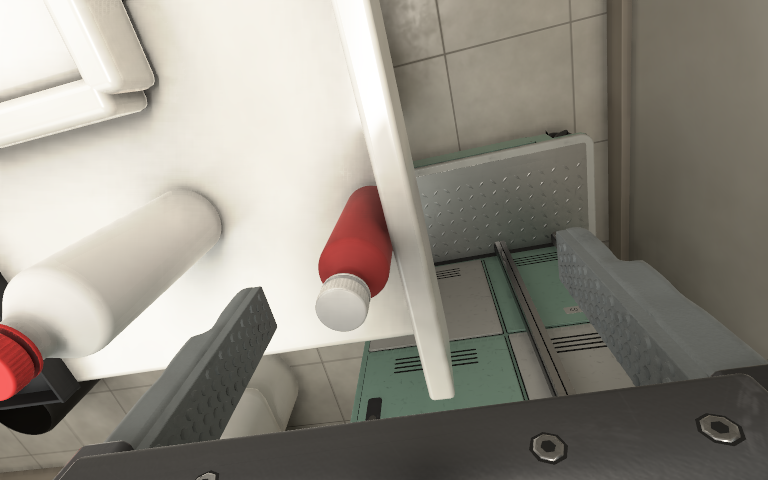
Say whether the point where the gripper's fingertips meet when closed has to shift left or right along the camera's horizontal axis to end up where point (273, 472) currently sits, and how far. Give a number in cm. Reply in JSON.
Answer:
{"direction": "left", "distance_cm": 2.5}

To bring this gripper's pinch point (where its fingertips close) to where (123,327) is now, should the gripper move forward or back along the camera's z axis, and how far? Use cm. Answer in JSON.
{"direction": "forward", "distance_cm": 2.6}

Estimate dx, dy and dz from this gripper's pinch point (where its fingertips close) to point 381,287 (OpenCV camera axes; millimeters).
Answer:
(-9, 5, 24)

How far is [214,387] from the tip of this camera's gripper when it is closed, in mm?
73

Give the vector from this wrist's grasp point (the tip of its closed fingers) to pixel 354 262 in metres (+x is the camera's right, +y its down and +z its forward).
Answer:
(-0.021, -0.007, 0.013)

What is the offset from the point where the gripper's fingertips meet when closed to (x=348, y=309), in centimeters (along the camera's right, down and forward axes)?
(-2.2, 1.0, -0.4)

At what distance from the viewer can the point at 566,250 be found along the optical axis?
0.13 meters

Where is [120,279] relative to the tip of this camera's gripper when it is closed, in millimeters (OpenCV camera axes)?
(-123, 1, 21)

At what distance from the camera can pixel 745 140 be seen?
24.12 inches

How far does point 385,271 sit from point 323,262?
27mm

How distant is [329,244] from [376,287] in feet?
0.09

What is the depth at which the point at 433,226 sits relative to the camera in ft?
3.34

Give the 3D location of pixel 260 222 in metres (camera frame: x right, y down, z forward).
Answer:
(-0.080, -0.011, 0.258)

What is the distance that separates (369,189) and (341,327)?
10.2 cm

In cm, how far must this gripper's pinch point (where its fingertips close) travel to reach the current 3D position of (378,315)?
13.6

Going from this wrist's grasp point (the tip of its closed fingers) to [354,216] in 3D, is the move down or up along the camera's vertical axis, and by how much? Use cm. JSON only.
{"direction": "up", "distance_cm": 2.8}

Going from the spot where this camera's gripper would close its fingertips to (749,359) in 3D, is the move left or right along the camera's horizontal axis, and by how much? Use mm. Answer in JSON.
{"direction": "right", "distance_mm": 58}

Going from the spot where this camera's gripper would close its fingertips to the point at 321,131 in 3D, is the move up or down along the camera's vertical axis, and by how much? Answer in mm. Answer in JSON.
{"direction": "up", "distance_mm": 79}

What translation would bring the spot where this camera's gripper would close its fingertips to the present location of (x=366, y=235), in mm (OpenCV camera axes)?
(-16, -18, 23)

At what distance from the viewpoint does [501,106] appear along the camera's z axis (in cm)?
103.6
